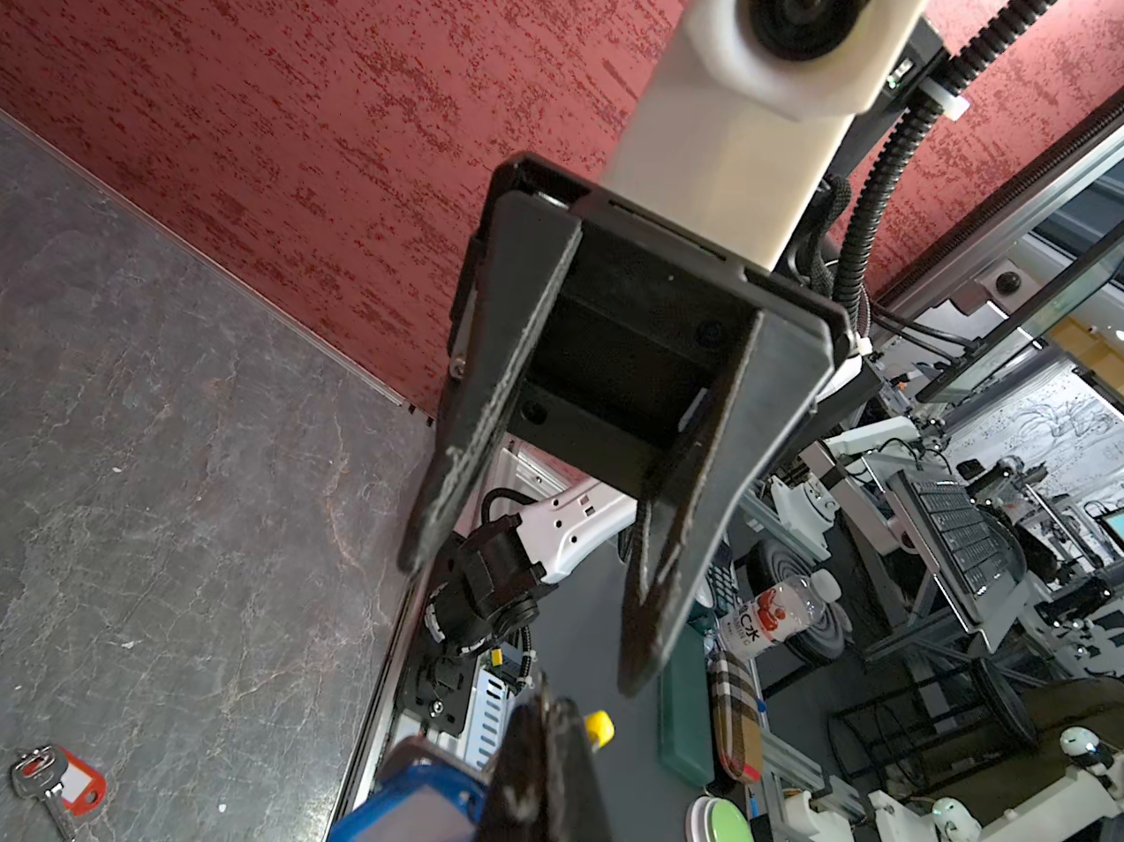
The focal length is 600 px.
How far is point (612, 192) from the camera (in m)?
0.157
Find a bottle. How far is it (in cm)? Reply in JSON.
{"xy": [788, 606], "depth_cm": 83.5}
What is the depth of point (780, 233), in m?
0.146
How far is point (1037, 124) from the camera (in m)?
0.616
